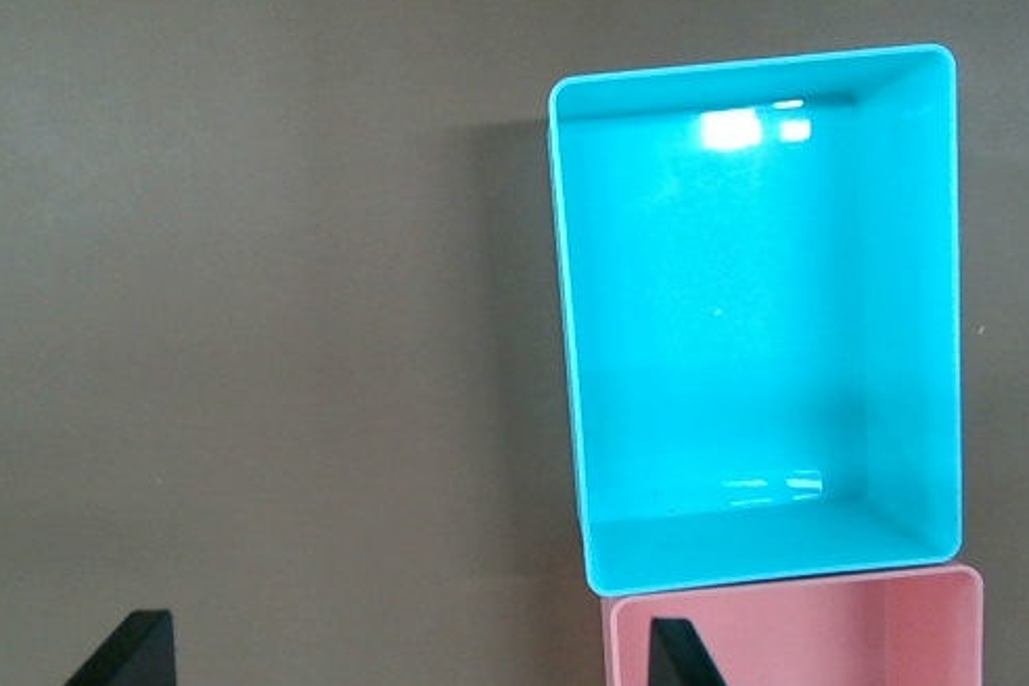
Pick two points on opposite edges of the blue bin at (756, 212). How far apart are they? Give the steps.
Real size ~ 25.1 cm
Edge pixels: (566, 336), (956, 306)
Apparent size = sqrt((956 - 566)**2 + (336 - 306)**2) = 391 px
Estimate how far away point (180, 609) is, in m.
0.613
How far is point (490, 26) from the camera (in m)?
0.571
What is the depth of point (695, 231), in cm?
58.9
